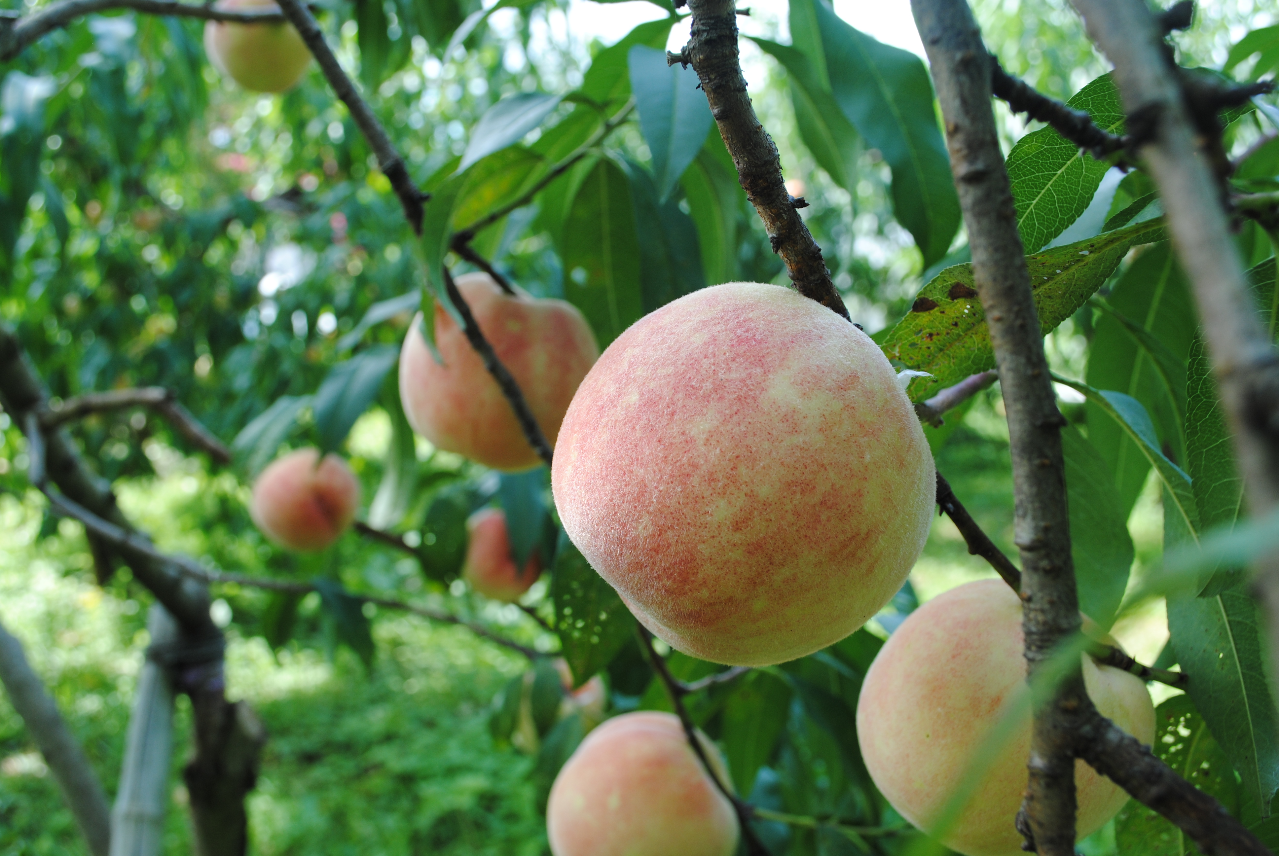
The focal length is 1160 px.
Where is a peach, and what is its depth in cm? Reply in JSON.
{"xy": [747, 475], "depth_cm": 23.8}
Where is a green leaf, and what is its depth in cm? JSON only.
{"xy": [963, 319], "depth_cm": 27.9}
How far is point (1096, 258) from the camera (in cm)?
27.3
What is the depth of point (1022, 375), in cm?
19.6
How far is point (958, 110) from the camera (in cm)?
19.4
